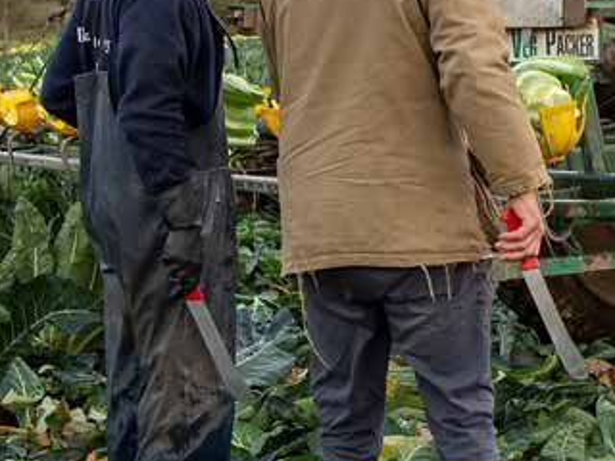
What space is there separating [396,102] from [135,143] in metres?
0.59

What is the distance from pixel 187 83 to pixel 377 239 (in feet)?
1.97

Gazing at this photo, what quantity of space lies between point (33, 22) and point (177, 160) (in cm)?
3401

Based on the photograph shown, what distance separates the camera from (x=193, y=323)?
10.7 ft

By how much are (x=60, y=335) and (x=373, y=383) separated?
2.60 m

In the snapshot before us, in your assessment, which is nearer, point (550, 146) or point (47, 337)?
point (550, 146)

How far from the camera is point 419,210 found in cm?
299

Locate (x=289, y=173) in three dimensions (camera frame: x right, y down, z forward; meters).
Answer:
(-0.04, -0.13, 3.17)

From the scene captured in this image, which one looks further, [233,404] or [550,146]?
[550,146]

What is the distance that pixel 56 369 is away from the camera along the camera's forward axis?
530cm

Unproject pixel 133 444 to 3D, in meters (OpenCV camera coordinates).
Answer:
(-0.43, 0.53, 3.49)

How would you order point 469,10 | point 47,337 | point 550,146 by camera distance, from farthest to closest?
point 47,337 → point 550,146 → point 469,10

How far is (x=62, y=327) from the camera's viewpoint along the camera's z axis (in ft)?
16.0

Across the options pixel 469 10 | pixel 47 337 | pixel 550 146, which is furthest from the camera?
pixel 47 337

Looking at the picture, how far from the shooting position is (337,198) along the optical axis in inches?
119

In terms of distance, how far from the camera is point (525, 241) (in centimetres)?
301

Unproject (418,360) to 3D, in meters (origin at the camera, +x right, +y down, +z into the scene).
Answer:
(0.24, 0.28, 3.05)

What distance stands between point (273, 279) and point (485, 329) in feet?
12.8

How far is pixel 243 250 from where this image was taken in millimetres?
7553

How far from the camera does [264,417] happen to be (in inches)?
181

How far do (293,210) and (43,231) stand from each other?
269cm

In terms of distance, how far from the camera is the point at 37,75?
7530 millimetres

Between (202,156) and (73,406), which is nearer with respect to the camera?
(202,156)
